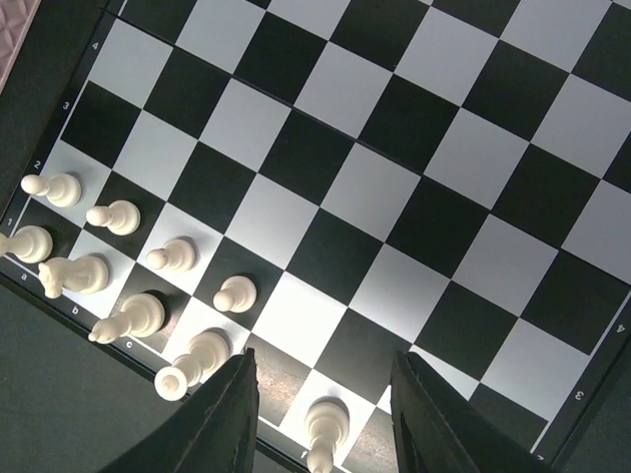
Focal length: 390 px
range to the point at (241, 395) (centimeters) = 7.8
more distant of the point at (143, 168) / the point at (430, 415) = point at (143, 168)
the point at (270, 180) depth estimate (centimeters) = 17.2
line length the point at (615, 272) to the point at (430, 415) (centimeters) = 13.8
measured distance the point at (26, 17) to the point at (241, 395) (centimeters) = 21.6
